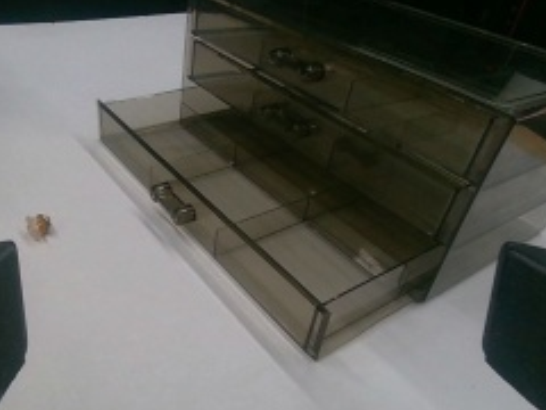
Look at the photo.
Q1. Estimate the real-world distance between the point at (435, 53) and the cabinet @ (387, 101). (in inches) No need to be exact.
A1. 2 inches

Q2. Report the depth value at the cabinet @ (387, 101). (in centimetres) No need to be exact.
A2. 25 centimetres

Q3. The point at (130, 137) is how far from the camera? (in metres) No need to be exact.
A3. 0.30 metres

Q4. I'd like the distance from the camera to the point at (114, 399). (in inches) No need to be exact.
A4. 7 inches

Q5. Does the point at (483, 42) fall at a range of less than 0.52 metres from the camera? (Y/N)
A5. Y

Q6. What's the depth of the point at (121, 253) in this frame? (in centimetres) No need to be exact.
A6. 25 centimetres

